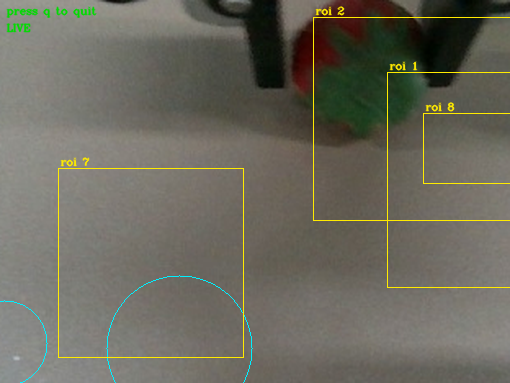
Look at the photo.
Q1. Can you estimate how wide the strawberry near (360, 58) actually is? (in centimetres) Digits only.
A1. 3.1

